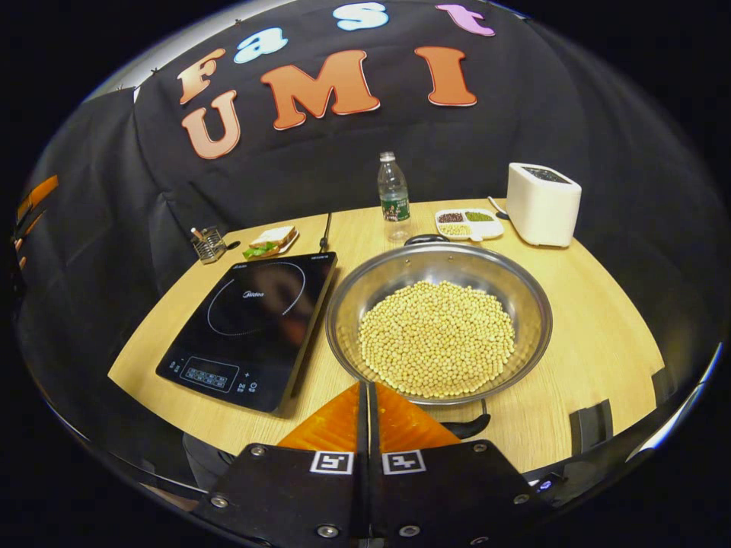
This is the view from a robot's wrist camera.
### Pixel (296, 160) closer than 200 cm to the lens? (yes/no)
yes

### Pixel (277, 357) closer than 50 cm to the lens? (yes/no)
yes

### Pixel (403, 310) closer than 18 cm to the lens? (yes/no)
no

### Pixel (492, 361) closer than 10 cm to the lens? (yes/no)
no

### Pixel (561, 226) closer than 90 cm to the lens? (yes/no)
yes

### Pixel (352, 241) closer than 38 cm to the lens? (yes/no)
no

